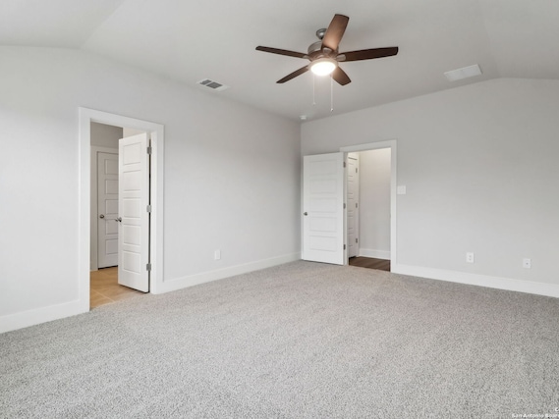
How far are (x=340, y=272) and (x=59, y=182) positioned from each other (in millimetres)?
3927

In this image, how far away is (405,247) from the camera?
4.84 m

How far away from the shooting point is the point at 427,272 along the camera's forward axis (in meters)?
4.61

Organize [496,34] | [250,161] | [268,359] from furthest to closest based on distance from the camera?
1. [250,161]
2. [496,34]
3. [268,359]

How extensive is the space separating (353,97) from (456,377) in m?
3.82

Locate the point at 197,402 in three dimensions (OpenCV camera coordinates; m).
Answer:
(-0.46, 1.10, 1.75)

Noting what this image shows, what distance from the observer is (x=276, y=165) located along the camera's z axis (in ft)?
18.3

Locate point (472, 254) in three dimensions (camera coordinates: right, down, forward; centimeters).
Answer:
(268, 63, 425)

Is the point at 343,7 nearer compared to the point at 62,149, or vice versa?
the point at 343,7

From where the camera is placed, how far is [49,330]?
2.76 meters

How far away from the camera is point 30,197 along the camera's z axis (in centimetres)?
287

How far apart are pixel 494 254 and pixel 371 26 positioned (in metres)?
3.34

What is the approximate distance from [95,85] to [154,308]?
246 cm

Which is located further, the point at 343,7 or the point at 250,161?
the point at 250,161

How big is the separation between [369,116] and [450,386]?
4.27m

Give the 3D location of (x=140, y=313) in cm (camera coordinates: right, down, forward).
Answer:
(-143, 107, 317)

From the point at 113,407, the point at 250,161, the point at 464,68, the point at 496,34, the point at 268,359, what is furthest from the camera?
the point at 250,161

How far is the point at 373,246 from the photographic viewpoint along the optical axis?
21.3ft

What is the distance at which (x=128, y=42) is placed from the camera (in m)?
3.01

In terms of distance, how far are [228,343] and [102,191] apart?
436cm

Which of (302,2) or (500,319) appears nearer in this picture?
(302,2)

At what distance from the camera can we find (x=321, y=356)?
2263 millimetres

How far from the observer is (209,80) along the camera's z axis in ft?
13.0
